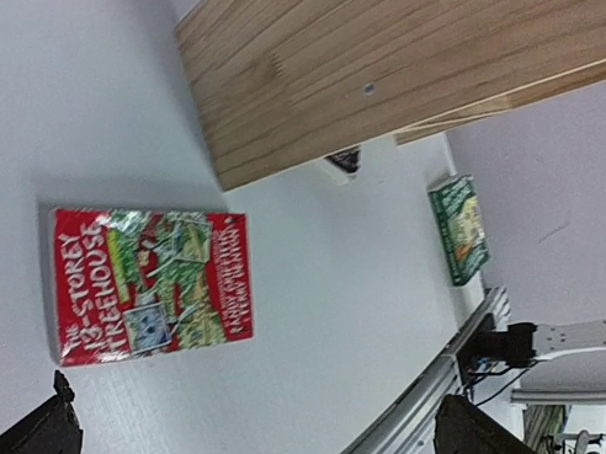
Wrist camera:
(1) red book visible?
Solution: Yep.
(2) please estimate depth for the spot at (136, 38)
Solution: Around 38.7 cm.
